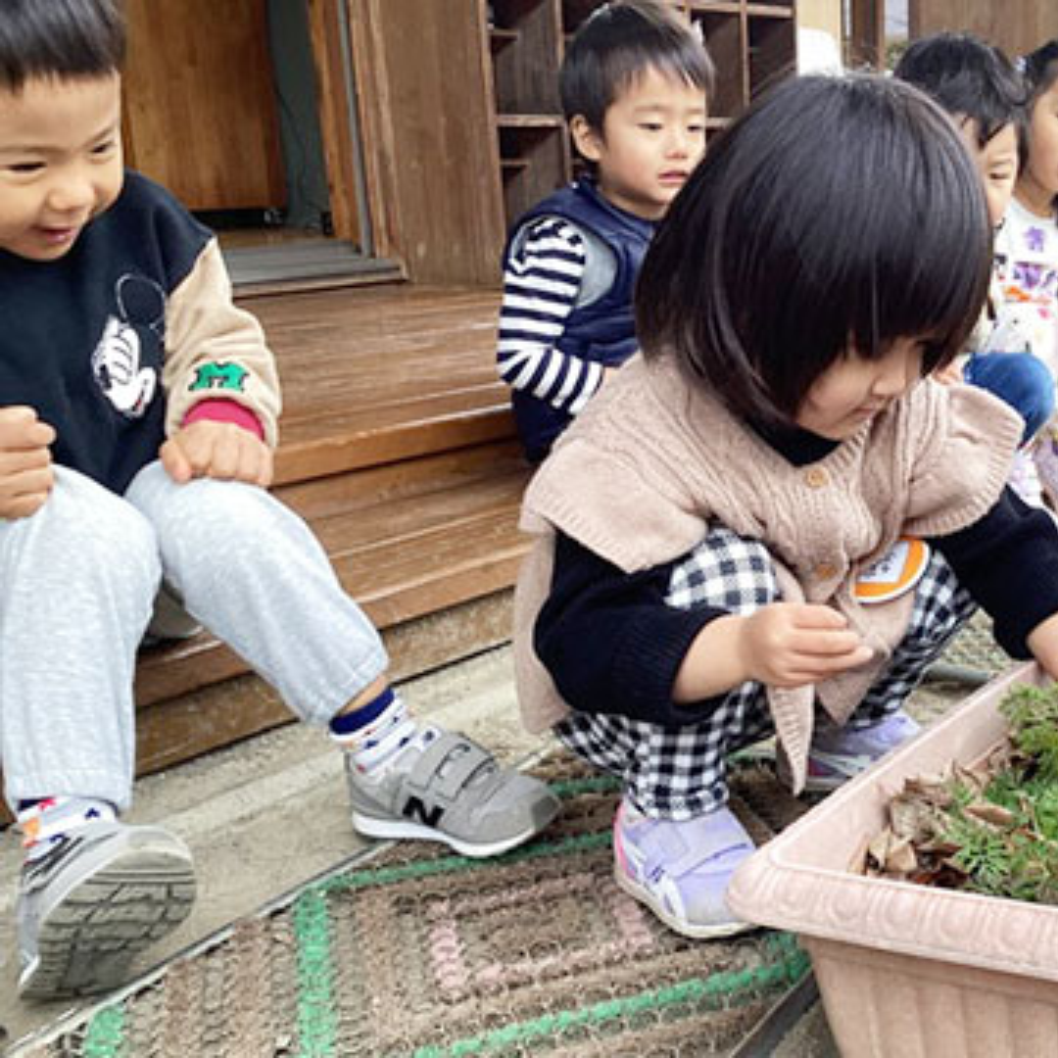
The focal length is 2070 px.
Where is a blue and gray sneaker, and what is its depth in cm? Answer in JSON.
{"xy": [98, 906], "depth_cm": 134.1}
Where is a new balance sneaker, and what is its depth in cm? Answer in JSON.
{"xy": [451, 797], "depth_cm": 155.7}
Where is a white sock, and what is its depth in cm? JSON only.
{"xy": [386, 739], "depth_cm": 156.9}
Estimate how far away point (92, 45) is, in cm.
139.8
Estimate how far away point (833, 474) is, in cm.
144.6
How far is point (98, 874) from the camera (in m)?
1.335
